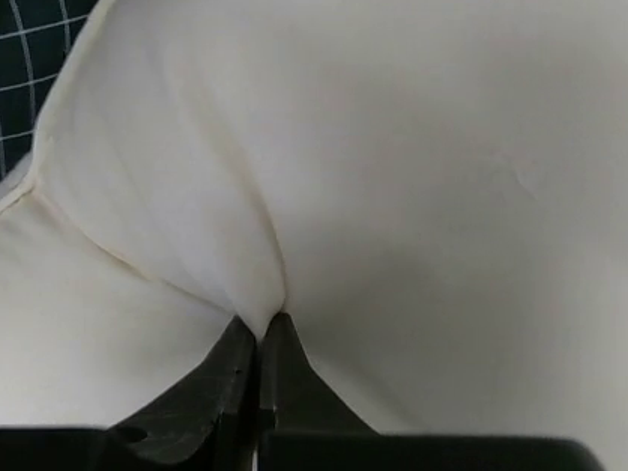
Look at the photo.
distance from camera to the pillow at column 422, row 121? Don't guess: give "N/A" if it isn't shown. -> Roughly 15.8 centimetres
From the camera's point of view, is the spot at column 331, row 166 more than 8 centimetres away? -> Yep
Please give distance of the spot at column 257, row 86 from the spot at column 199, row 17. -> Roughly 2.4 centimetres
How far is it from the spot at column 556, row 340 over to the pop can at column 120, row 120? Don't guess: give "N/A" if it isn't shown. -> N/A
